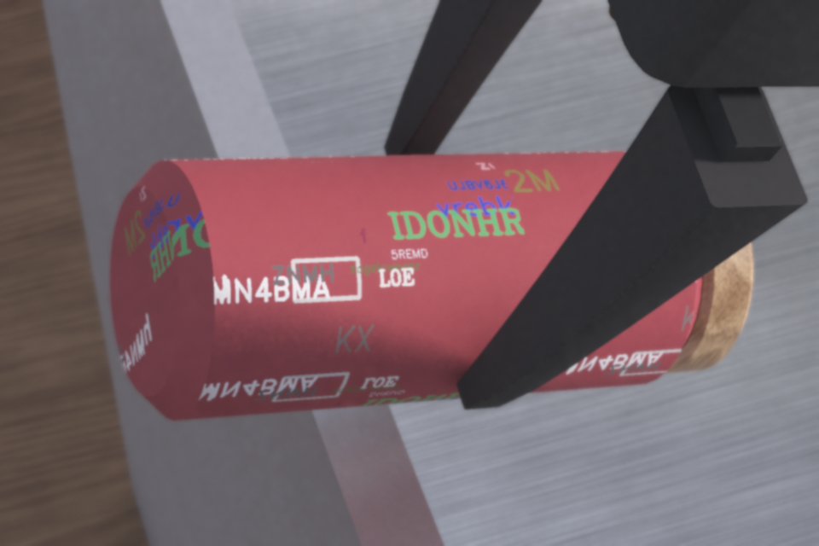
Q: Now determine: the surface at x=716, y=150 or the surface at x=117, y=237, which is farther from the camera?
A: the surface at x=117, y=237
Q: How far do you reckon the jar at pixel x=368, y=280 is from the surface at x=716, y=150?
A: 0.106 meters
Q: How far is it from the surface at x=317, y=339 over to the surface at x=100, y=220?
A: 0.721 meters
